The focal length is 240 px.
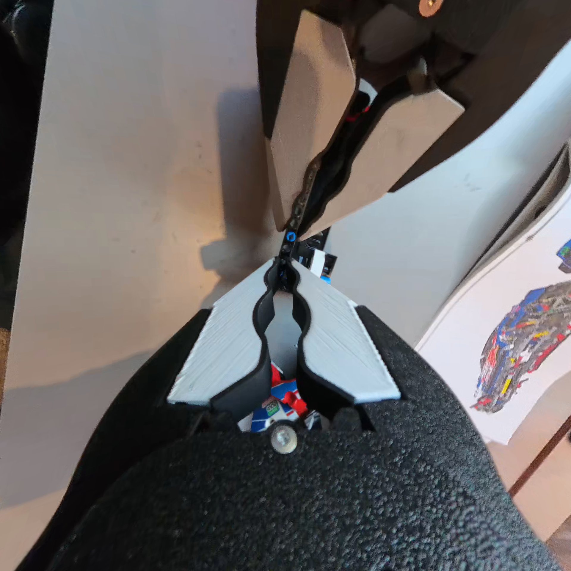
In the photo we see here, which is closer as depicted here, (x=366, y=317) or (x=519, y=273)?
(x=366, y=317)

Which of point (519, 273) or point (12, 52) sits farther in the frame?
point (519, 273)

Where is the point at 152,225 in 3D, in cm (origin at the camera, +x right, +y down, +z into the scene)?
(-8.9, -4.0, 16.0)

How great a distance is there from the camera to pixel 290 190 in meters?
0.12

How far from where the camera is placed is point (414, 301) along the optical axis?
0.21 m

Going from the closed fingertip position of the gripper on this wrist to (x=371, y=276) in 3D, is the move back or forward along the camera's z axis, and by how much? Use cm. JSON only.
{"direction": "forward", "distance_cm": 4.5}

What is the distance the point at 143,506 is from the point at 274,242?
0.15 meters

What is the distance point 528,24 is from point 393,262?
0.470 feet

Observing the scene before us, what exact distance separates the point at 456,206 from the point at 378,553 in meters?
0.22

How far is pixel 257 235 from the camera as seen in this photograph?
173mm

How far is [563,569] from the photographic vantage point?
6.660 ft

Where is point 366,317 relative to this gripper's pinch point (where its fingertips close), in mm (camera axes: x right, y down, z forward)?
(31, 26, -61)

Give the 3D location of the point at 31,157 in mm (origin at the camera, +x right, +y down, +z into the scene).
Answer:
(-182, -92, 172)

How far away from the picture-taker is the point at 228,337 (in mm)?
82

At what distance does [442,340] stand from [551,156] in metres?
0.17

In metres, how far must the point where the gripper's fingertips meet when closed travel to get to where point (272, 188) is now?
0.04

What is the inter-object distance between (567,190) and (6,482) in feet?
1.62

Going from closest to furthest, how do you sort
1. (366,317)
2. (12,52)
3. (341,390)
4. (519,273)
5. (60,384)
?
(341,390)
(366,317)
(12,52)
(60,384)
(519,273)

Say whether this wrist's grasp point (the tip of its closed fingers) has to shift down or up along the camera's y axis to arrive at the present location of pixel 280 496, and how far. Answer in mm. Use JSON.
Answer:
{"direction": "down", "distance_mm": 52}

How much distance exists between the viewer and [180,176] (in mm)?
153

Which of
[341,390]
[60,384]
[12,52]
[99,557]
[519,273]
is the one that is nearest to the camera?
[99,557]

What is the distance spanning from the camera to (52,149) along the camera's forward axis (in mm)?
138

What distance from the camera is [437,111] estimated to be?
0.09 meters

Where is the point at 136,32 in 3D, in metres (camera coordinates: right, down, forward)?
(-0.081, -0.137, 0.129)

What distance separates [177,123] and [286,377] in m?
0.20

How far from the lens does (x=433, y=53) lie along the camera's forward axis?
0.08 m

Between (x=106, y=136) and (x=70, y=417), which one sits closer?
(x=106, y=136)
